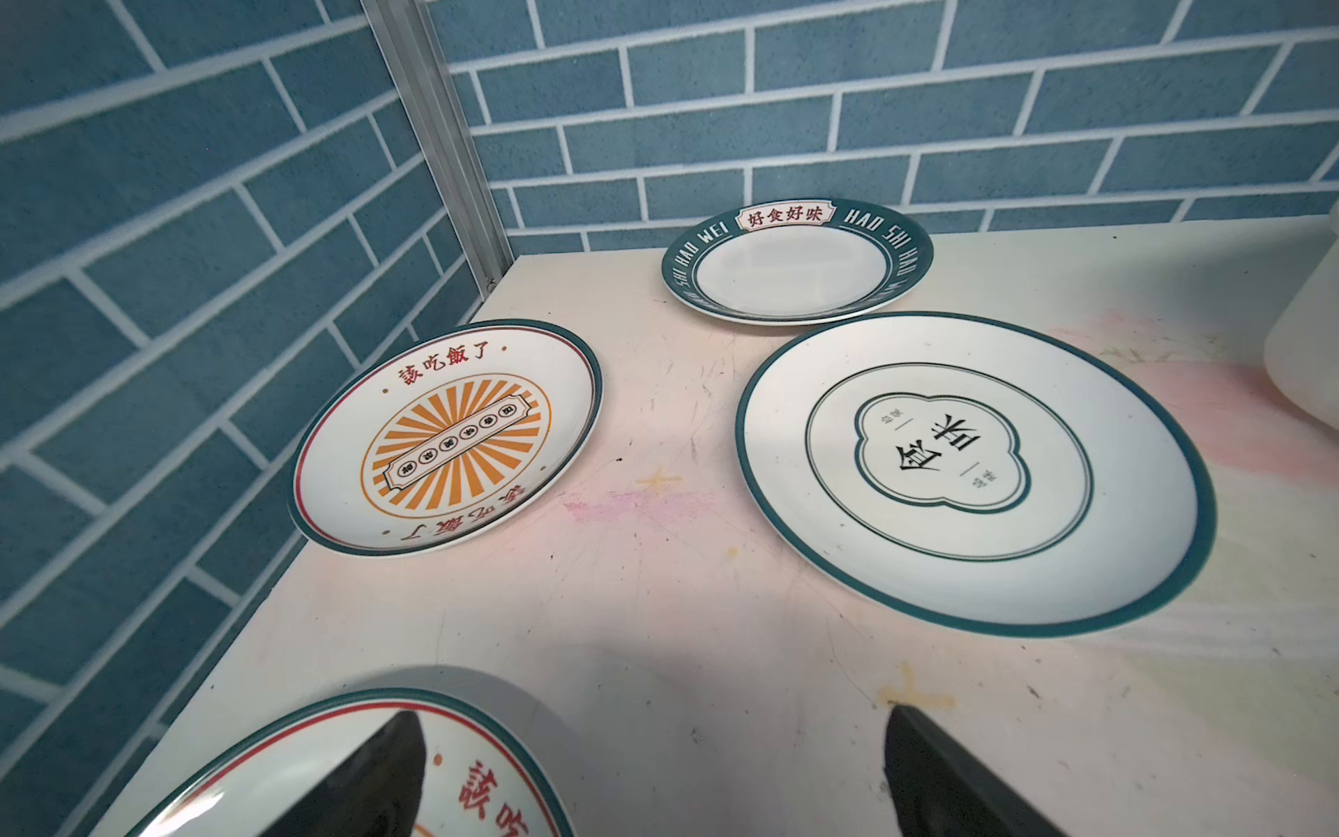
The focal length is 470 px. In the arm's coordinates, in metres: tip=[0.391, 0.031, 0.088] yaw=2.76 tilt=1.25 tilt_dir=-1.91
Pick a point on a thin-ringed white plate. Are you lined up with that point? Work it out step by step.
Thin-ringed white plate: pixel (443, 440)
Going straight down, the gripper lands at: (677, 814)
Error right in the picture ≈ -0.131 m
Error up in the picture ≈ 0.176 m
Picture right, in the arm's axes = (cos(yaw), sin(yaw)) = (cos(2.76), sin(2.76)) = (-0.928, 0.372)
Picture up, in the arm's axes = (-sin(yaw), cos(yaw)) = (-0.372, -0.928)
Move = error right × picture right + error up × picture up = -0.131 × (-0.928, 0.372) + 0.176 × (-0.372, -0.928) = (0.056, -0.212) m
Goal = tip + move = (0.391, 0.031) + (0.056, -0.212) = (0.447, -0.181) m
Length of the move = √(0.056² + (-0.212)²) = 0.219 m
Lined up (within 0.02 m)? 0.219 ≥ 0.02, so no
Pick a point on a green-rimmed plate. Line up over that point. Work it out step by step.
Green-rimmed plate: pixel (806, 259)
Going straight down, the gripper lands at: (677, 814)
Error right in the picture ≈ 0.116 m
Error up in the picture ≈ 0.316 m
Picture right, in the arm's axes = (cos(yaw), sin(yaw)) = (cos(2.76), sin(2.76)) = (-0.928, 0.372)
Picture up, in the arm's axes = (-sin(yaw), cos(yaw)) = (-0.372, -0.928)
Move = error right × picture right + error up × picture up = 0.116 × (-0.928, 0.372) + 0.316 × (-0.372, -0.928) = (-0.225, -0.250) m
Goal = tip + move = (0.391, 0.031) + (-0.225, -0.250) = (0.166, -0.219) m
Length of the move = √((-0.225)² + (-0.250)²) = 0.336 m
Lined up already (within 0.02 m)? 0.336 ≥ 0.02, so no
